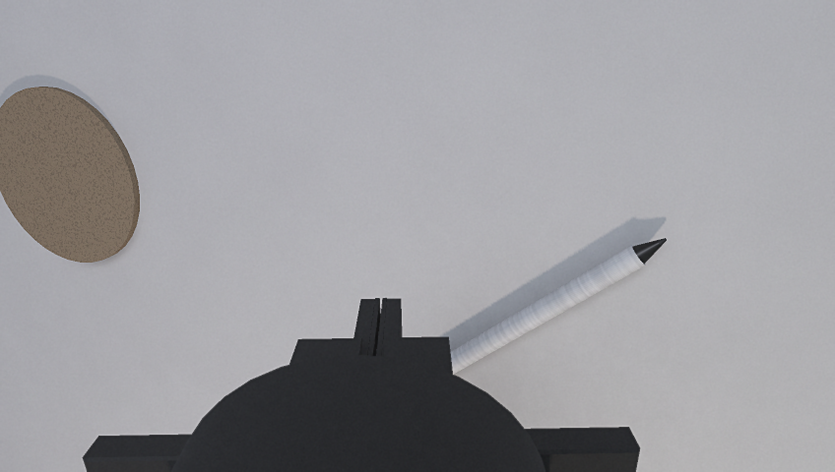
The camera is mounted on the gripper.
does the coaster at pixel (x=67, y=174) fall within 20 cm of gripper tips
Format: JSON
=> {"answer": false}
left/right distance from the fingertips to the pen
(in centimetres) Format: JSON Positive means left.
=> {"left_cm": -6.9}
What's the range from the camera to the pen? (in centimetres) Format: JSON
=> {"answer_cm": 22.8}
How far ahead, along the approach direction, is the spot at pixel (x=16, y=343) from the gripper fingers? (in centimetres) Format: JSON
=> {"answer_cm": 18.3}
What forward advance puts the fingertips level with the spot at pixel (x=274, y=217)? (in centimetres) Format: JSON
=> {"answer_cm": 12.6}
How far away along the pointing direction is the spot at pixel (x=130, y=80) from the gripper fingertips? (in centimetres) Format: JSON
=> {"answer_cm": 15.2}
